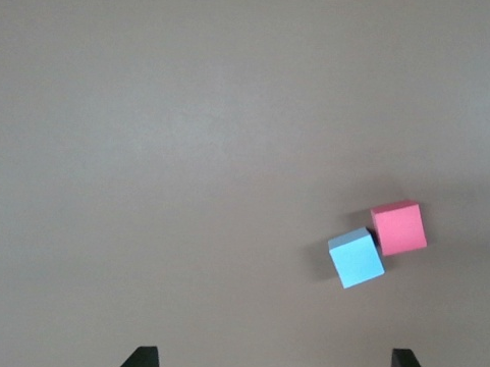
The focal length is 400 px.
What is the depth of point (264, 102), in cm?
57.1
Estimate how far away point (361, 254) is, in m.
0.544
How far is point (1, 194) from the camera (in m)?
0.607
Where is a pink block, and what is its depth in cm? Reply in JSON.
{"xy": [396, 220], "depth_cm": 53.5}
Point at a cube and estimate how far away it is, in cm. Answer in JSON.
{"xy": [354, 253], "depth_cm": 54.4}
